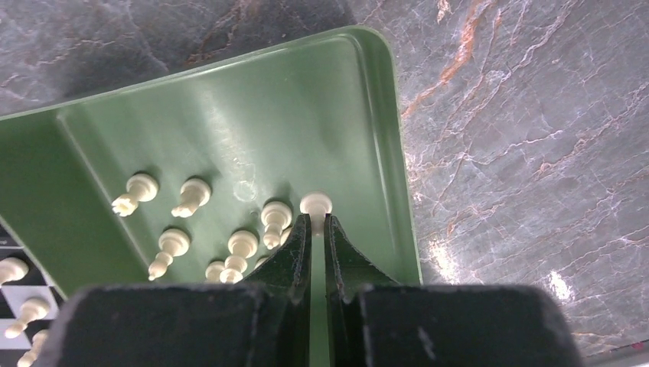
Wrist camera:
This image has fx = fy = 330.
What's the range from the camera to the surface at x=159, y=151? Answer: 19.5 centimeters
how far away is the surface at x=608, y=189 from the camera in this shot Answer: 21.3 centimeters
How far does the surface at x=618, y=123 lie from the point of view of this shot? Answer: 19.3 centimeters
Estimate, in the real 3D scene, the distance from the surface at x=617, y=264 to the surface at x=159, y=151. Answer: 32.9 centimeters
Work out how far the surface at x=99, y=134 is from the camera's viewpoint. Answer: 18.9 centimeters
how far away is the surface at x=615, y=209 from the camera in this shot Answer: 22.0 centimeters
